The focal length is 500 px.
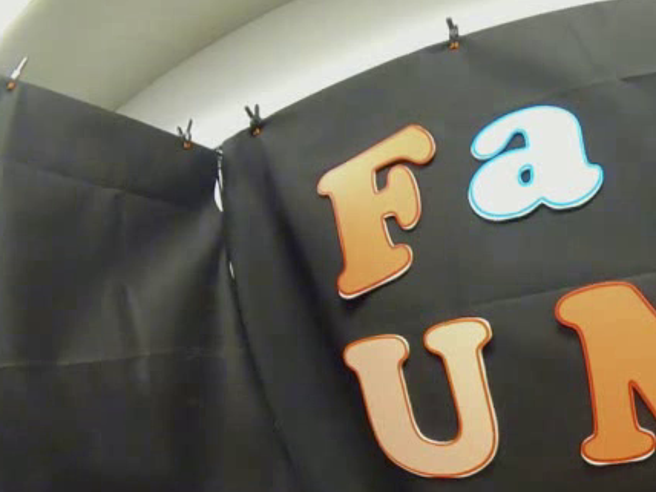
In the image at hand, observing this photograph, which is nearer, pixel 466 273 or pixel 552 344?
pixel 552 344

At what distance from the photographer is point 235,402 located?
1044mm

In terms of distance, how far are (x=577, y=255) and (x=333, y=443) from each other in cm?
71.7

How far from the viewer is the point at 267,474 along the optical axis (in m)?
0.991

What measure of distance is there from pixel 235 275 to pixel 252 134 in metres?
0.453

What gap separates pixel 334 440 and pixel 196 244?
625 millimetres

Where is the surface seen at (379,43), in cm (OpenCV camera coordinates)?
(7.5, -60.7, 121.5)

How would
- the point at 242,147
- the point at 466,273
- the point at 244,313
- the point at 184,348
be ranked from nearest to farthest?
the point at 466,273
the point at 184,348
the point at 244,313
the point at 242,147

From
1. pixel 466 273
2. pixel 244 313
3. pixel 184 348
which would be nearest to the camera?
pixel 466 273

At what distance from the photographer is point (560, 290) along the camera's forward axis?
69.8 cm

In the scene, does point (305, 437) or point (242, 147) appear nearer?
point (305, 437)

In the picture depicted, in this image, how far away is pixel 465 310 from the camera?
32.10 inches

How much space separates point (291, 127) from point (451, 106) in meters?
0.469

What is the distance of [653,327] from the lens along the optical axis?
0.573m

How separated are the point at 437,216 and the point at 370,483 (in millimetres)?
675

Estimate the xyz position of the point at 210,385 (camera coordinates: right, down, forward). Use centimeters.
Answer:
(-27.3, 31.5, 101.9)

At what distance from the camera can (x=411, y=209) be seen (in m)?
0.951

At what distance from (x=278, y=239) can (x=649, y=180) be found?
853mm

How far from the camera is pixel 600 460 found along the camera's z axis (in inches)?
22.88

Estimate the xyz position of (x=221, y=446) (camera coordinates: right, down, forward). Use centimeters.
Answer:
(-25.6, 44.1, 94.5)

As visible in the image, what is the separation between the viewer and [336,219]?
1.084 metres

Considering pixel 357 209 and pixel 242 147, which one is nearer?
pixel 357 209

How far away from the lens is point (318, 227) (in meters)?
1.111
